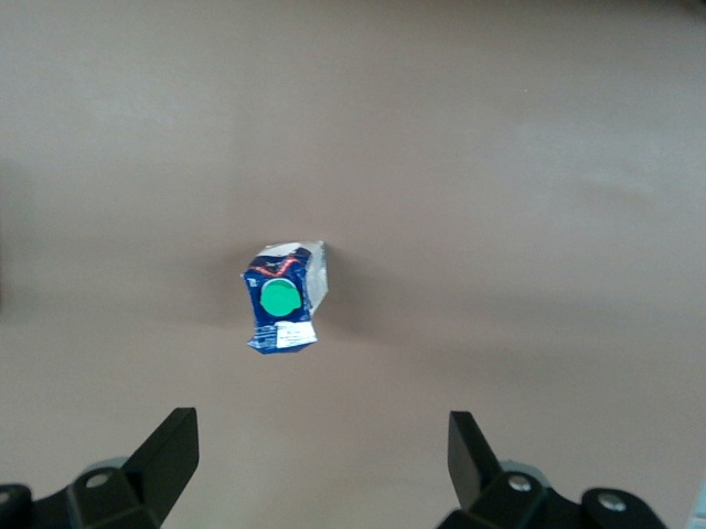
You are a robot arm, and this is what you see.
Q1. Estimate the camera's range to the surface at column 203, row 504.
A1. Around 25.0 in

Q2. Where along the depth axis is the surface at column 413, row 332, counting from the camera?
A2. Around 23.2 in

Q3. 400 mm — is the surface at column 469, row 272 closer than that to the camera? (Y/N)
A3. N

